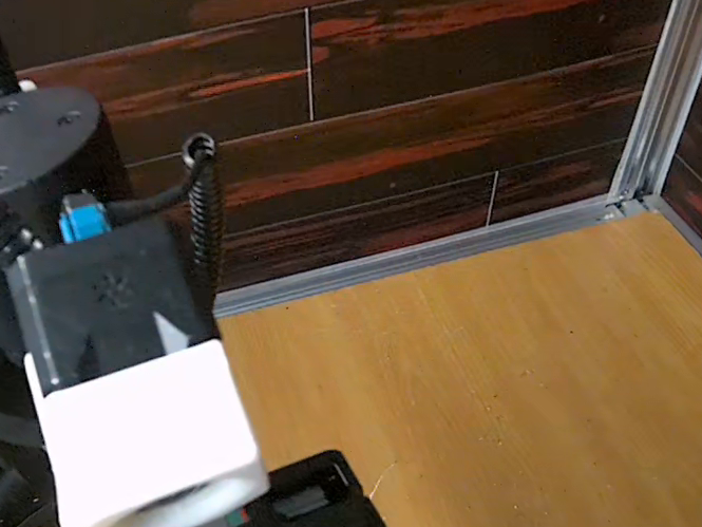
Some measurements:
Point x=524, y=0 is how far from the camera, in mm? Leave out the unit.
776
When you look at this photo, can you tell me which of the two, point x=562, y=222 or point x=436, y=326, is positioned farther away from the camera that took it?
point x=562, y=222
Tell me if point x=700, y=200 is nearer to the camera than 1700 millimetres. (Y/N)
Y
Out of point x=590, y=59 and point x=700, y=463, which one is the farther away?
point x=590, y=59
